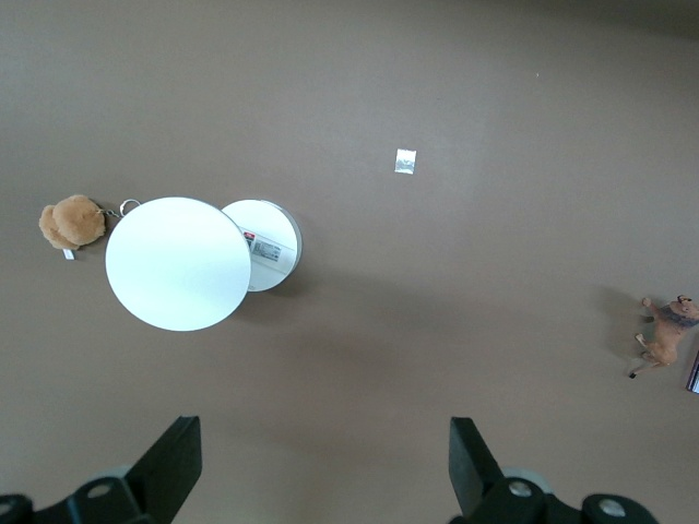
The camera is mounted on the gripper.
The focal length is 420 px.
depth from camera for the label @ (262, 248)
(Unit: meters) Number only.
0.544
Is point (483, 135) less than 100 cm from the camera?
Yes
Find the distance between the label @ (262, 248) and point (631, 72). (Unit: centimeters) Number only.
51.0
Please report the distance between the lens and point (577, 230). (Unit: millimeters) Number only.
553
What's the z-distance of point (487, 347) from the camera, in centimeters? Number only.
58.3
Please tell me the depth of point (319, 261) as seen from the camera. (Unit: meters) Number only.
0.571
